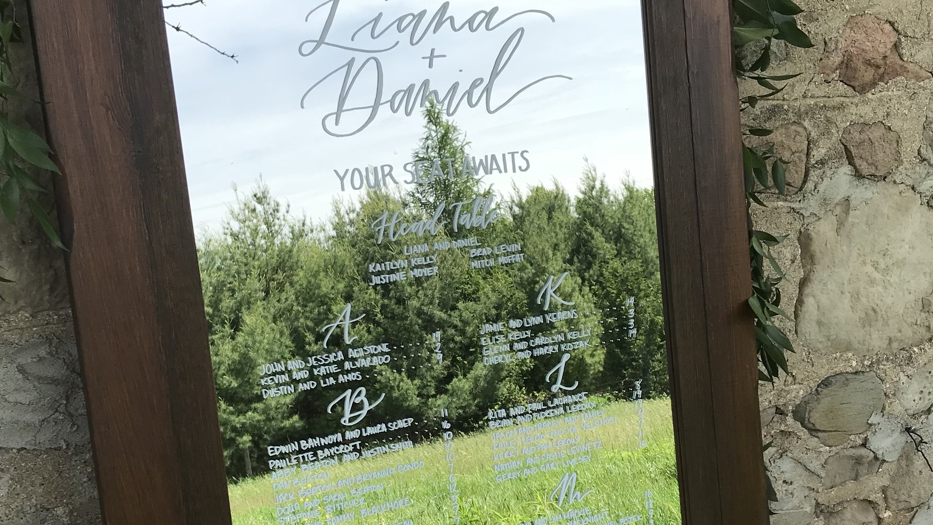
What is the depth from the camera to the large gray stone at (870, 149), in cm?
222.3
